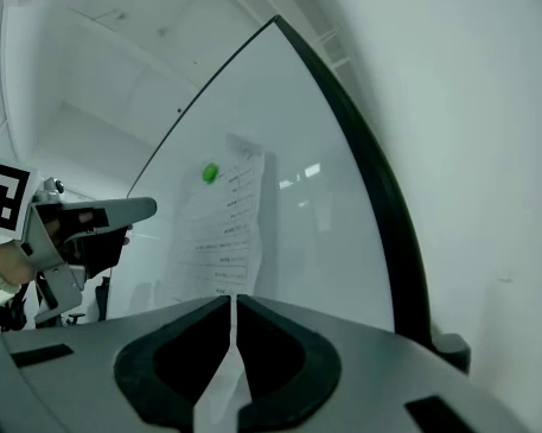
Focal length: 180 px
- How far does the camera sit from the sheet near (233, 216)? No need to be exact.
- 20 centimeters.
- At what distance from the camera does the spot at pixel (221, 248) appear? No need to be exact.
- 19 centimeters.
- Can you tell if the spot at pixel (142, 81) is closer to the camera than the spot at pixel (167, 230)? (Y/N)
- N.
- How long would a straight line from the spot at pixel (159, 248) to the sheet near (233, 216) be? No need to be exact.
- 23 centimeters.
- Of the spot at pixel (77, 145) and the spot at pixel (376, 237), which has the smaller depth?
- The spot at pixel (376, 237).
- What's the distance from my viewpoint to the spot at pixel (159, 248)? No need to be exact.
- 32 centimeters.
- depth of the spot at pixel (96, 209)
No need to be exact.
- 12 centimeters.
